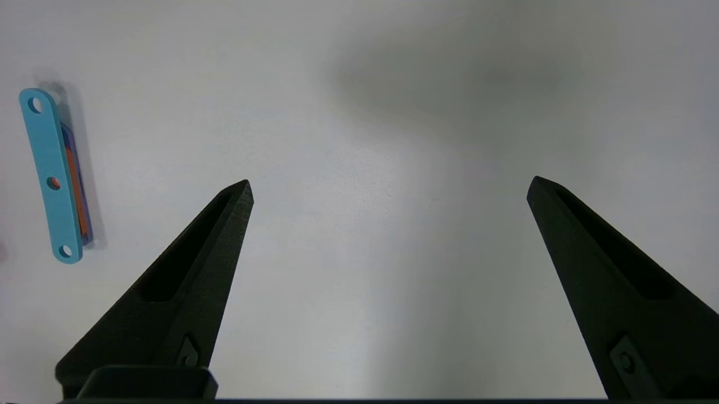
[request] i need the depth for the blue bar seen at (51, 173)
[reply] approx. 23.5 centimeters
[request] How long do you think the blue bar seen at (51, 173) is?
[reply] approx. 11.7 centimeters
